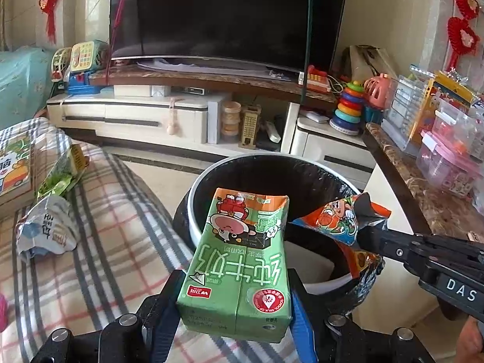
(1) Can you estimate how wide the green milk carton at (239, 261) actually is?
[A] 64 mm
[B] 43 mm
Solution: [B]
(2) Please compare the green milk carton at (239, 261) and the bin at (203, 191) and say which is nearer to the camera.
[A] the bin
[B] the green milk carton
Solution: [B]
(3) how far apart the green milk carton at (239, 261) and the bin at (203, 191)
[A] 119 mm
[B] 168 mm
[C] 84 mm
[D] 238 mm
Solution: [B]
